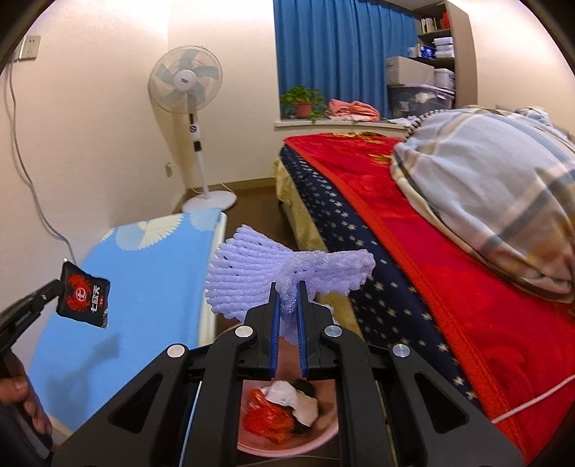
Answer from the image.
What's the depth to the red blanket at x=449, y=269, in centimeters? A rough figure will do. Answer in a sentence.
Relative to the camera, the red blanket at x=449, y=269 sits at a depth of 21 cm.
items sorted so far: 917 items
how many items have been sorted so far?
917 items have been sorted so far.
Distance from camera: which is greater, the standing fan at x=189, y=86 or pixel x=316, y=122? Answer in a sentence.
Comparing how far the standing fan at x=189, y=86 and pixel x=316, y=122 are from the camera, the farther is pixel x=316, y=122.
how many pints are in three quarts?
there are 6 pints in three quarts.
Give the depth of the potted plant at x=304, y=102 relative to the camera. Use centimeters. A rough figure will do. Answer in a sentence.
The range from the camera to the potted plant at x=304, y=102 is 157 cm.
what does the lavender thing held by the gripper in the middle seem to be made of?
it seems to be made of soft, textured fabric.
Camera-to-pixel x=159, y=242 range, in centimeters? A rough figure will do. Answer in a sentence.
Seen from the camera, pixel x=159, y=242 lies at a depth of 54 cm.
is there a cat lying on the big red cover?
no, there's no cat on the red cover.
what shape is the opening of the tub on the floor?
round
